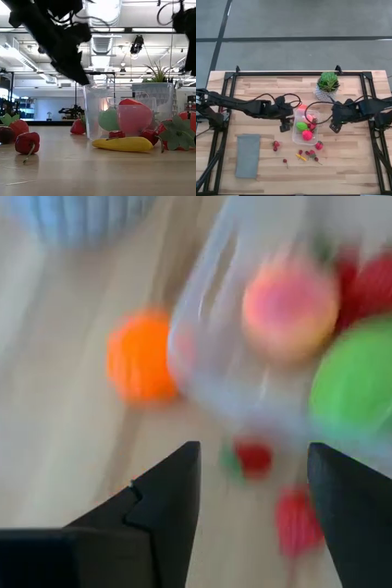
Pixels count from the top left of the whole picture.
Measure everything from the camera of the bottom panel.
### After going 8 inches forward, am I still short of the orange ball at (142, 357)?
Nope

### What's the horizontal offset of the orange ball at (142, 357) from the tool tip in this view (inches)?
Left by 2.2 inches

